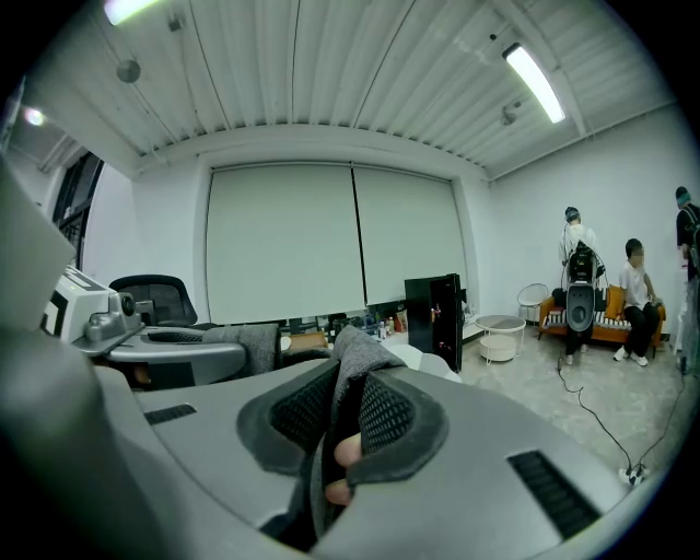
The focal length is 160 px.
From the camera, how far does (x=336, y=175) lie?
6.046 feet

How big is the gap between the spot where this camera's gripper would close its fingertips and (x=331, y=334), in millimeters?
1672

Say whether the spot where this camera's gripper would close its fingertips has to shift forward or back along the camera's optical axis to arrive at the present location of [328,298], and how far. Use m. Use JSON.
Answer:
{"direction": "forward", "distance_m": 1.652}

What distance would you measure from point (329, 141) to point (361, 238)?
47.41 inches

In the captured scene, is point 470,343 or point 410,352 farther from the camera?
point 470,343

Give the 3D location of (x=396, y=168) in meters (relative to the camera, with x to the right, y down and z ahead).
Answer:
(0.686, -1.496, 2.034)

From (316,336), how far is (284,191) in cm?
156.4

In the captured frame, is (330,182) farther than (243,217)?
Yes

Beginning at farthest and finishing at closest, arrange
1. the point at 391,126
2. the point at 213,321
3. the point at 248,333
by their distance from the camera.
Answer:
the point at 391,126
the point at 213,321
the point at 248,333

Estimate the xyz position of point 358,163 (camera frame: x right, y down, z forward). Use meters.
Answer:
(0.138, -1.452, 1.898)

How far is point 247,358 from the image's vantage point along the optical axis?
13.1 centimetres

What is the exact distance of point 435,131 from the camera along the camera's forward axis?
160.9 centimetres

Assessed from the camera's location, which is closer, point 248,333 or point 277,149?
point 248,333

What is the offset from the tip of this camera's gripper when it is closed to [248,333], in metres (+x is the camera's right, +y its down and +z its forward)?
(-0.092, 0.004, 0.040)

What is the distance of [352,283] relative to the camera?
1831 mm

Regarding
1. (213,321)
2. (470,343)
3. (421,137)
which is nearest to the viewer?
(213,321)

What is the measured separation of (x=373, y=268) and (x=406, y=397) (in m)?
1.861

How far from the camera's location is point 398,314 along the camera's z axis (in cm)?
191.3

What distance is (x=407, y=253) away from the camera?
6.622 feet

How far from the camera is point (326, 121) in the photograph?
4.905 ft

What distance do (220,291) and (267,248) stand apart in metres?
0.680

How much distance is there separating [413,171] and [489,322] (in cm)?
226.8

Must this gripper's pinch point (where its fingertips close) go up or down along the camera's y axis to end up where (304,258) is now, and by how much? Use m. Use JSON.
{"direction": "up", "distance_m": 0.234}

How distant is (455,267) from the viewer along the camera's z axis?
7.301 ft

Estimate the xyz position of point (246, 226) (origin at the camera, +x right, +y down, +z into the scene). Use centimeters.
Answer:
(-108.2, -52.4, 158.0)

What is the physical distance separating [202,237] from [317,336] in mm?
1580

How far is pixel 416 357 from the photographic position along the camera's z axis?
1.233m
